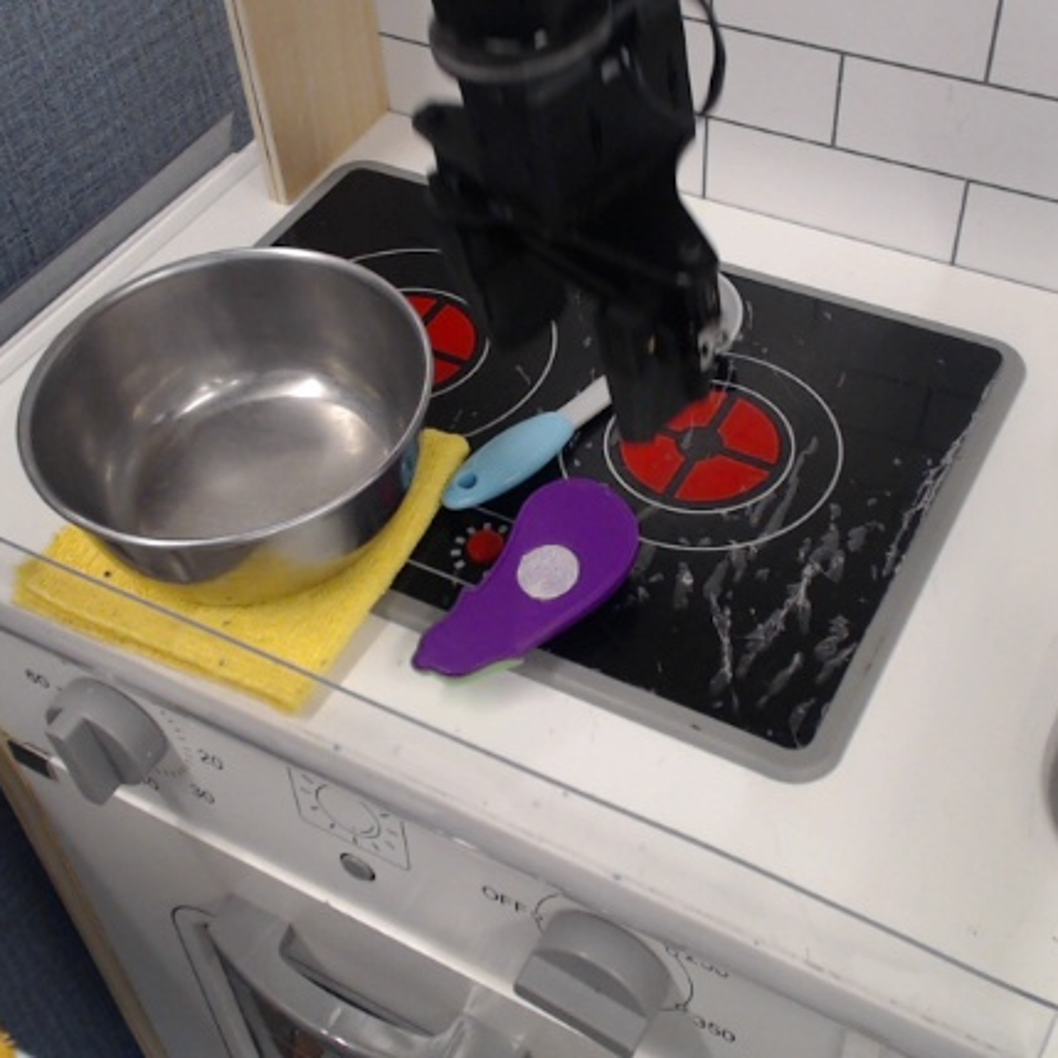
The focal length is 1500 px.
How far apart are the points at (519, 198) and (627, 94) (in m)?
0.04
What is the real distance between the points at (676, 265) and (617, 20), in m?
0.05
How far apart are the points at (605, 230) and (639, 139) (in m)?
0.03
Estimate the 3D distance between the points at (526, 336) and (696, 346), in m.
0.09
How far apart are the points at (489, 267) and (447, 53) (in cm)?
8.5
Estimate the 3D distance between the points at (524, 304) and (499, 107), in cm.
8.6
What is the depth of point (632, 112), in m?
0.34
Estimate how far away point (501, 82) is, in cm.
31.4
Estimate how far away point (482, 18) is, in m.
0.31
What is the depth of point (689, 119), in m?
0.36
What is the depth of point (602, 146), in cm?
34.1
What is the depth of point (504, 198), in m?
0.35
